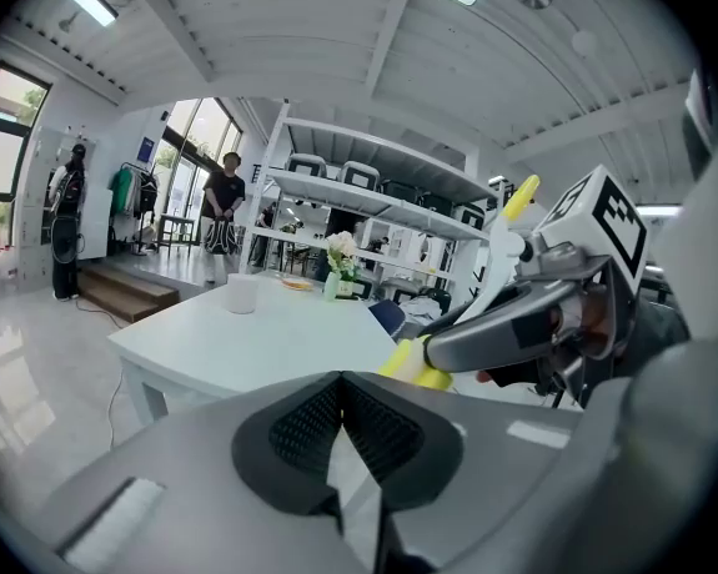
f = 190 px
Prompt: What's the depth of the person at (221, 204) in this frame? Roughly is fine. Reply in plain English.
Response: The scene depth at the person at (221, 204) is 6 feet.

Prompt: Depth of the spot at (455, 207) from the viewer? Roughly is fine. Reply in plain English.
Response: The spot at (455, 207) appears at a camera distance of 5 feet.

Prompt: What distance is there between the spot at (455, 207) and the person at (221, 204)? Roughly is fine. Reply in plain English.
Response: Going straight from the spot at (455, 207) to the person at (221, 204) covers 9 feet.

